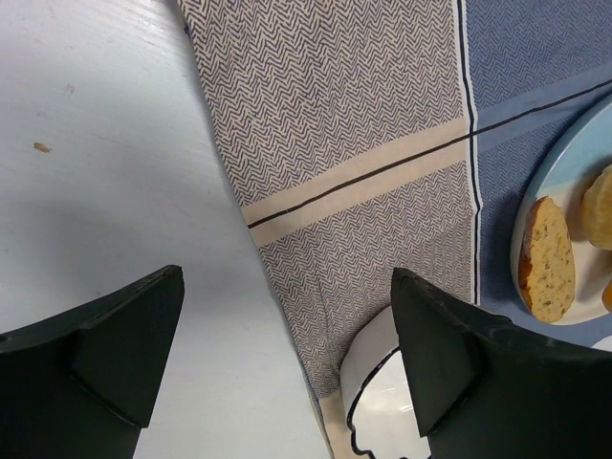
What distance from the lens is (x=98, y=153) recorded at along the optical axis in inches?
6.90

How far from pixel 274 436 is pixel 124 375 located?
8.96 inches

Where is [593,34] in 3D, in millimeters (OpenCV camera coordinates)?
(182, -122, 230)

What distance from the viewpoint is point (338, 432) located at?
0.30m

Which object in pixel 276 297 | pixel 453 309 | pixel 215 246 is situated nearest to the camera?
pixel 453 309

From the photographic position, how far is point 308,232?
223 millimetres

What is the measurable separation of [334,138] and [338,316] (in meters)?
0.12

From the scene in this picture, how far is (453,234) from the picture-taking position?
0.844 feet

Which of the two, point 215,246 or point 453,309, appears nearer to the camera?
point 453,309

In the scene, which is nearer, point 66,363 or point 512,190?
point 66,363

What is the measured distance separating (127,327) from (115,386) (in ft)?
0.05

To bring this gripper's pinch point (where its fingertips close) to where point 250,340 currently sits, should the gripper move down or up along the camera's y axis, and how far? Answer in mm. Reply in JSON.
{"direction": "down", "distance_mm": 54}

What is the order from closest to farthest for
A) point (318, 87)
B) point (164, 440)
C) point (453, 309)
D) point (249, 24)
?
point (453, 309) < point (249, 24) < point (318, 87) < point (164, 440)

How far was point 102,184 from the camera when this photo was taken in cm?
18.1

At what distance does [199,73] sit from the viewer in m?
0.17

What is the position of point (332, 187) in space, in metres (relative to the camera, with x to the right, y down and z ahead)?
(0.019, -0.026, 0.216)

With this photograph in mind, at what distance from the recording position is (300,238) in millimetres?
222

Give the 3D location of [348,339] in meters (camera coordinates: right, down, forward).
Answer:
(0.036, 0.076, 0.268)

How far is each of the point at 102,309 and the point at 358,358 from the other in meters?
0.19

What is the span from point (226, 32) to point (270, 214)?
0.301 ft

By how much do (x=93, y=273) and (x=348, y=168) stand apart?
0.492 ft

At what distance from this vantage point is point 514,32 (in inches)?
8.44

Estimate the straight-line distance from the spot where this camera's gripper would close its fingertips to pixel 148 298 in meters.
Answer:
0.05

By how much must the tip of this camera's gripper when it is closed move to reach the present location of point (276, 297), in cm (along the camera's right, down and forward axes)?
(-0.9, 2.4, 8.9)

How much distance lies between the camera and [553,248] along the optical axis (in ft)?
0.82

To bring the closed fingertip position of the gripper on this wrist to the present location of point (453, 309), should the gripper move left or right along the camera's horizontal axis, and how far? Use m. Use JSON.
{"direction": "right", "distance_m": 0.046}

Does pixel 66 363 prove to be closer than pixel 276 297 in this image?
Yes
